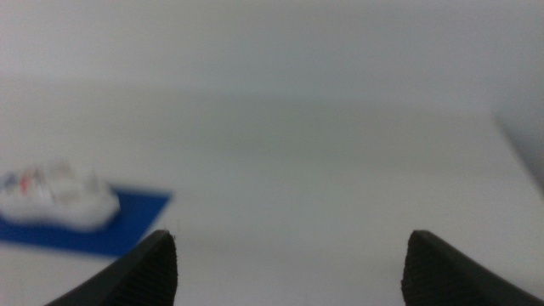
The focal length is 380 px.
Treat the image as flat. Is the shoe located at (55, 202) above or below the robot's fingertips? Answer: above
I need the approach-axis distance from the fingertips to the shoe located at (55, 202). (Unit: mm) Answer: 222 millimetres
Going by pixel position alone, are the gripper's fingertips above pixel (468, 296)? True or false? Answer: true
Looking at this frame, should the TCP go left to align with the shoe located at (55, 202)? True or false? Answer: true
